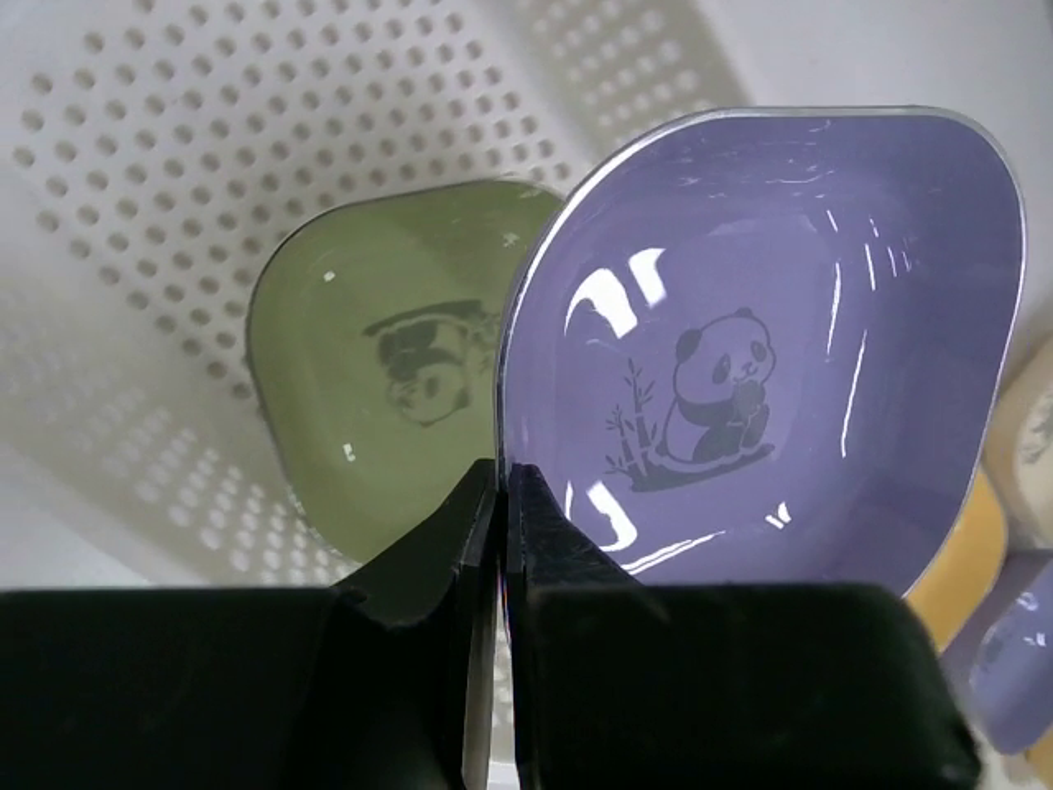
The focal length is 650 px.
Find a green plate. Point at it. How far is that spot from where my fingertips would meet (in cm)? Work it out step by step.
Where the fingertips would meet: pixel (505, 474), depth ≈ 14.9 cm
Green plate: pixel (379, 303), depth ≈ 25.8 cm
Forward = object depth − fingertip depth = 25.8 − 14.9 = 10.9 cm
Right of the fingertips ≈ -5.5 cm
Down from the fingertips ≈ -5.7 cm
Straight-line distance = √(forward² + right² + down²) = √(10.9² + (-5.5)² + (-5.7)²) = 13.5 cm
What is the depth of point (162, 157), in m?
0.223
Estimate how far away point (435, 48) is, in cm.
24.7
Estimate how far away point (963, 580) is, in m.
0.419
